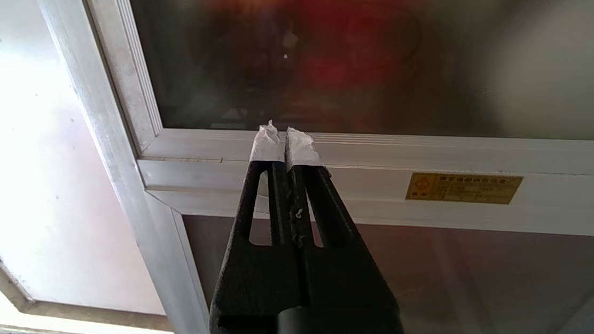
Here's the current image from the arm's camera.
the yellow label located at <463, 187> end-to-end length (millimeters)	94
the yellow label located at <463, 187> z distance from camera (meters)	0.316
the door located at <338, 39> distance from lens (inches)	10.8
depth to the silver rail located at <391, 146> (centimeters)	31.3
